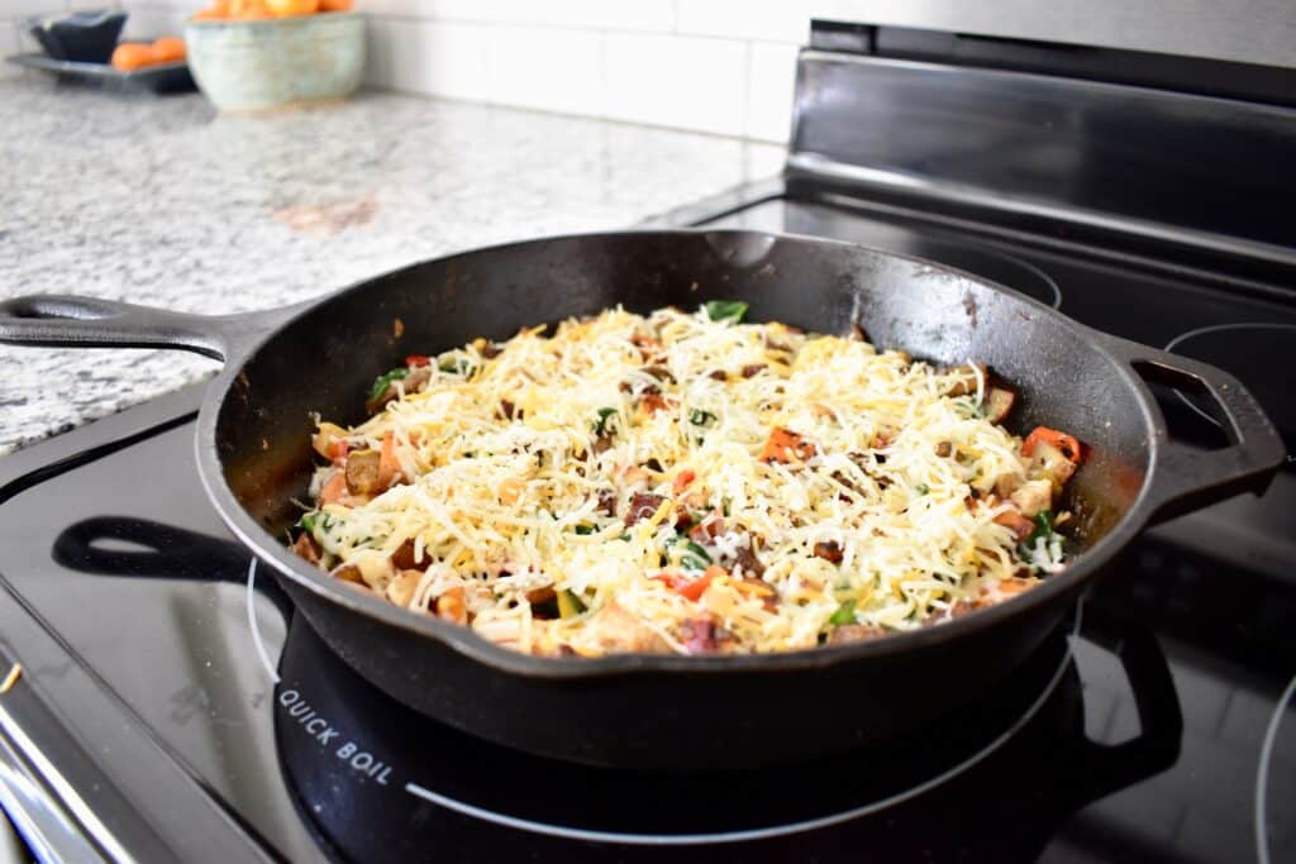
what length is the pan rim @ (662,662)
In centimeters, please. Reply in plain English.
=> The length of the pan rim @ (662,662) is about 28.8 cm.
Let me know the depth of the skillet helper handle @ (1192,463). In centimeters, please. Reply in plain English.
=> Measured from the camera, the skillet helper handle @ (1192,463) is 48.9 cm away.
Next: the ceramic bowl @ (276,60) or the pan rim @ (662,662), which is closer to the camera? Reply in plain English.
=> Comparing the ceramic bowl @ (276,60) with the pan rim @ (662,662), the nearer to the camera is the pan rim.
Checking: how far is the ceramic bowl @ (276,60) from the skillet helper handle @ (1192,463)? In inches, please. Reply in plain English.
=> Taking depth into account, the ceramic bowl @ (276,60) and the skillet helper handle @ (1192,463) are 41.8 in apart.
